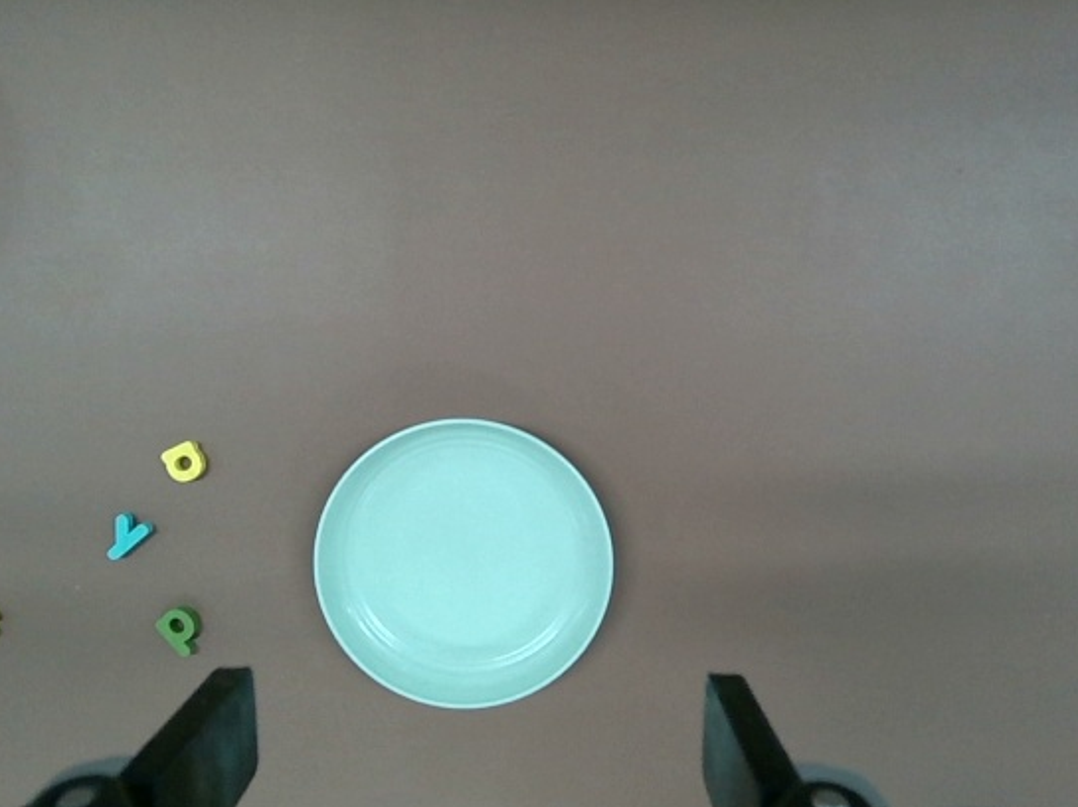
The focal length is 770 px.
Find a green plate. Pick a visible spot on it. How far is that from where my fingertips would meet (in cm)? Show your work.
Where the fingertips would meet: pixel (486, 691), depth ≈ 16.4 cm
Green plate: pixel (463, 562), depth ≈ 52.8 cm
Forward = object depth - fingertip depth = 52.8 - 16.4 = 36.4 cm
Right of the fingertips ≈ -4.0 cm
Down from the fingertips ≈ 4.4 cm
Distance = √(forward² + right² + down²) = √(36.4² + (-4.0)² + 4.4²) = 36.9 cm
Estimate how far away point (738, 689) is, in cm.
13.5
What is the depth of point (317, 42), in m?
0.495
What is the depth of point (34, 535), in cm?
53.3
